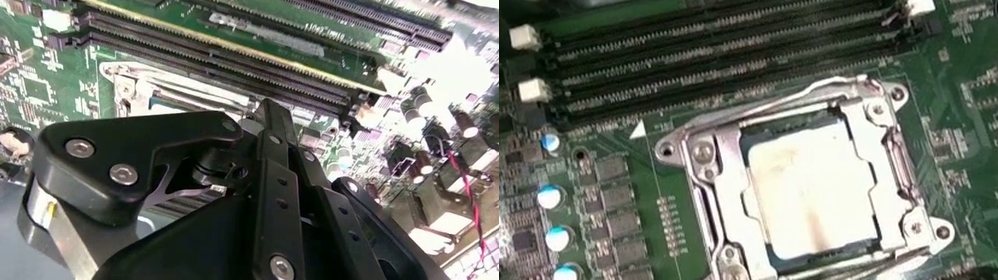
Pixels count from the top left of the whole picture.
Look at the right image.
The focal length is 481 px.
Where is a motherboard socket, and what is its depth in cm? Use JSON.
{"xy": [716, 213], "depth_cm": 17.3}
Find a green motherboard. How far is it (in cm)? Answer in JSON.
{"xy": [681, 249], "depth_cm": 17.5}
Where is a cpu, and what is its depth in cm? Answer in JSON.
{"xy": [813, 187], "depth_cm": 17.4}
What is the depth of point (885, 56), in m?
0.193
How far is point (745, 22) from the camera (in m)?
0.191
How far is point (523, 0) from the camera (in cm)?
17.5
